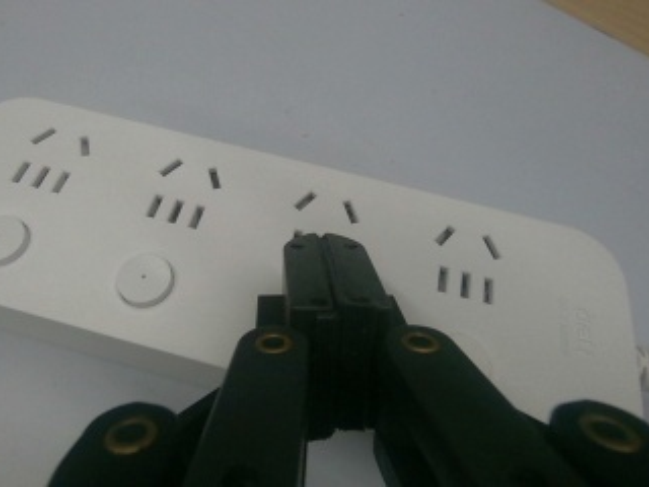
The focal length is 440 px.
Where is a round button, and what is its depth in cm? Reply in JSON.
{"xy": [147, 279], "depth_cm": 11.4}
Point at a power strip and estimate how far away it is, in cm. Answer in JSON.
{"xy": [92, 224], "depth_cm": 12.2}
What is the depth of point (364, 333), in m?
0.074
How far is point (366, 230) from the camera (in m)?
0.127
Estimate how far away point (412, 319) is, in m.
0.115
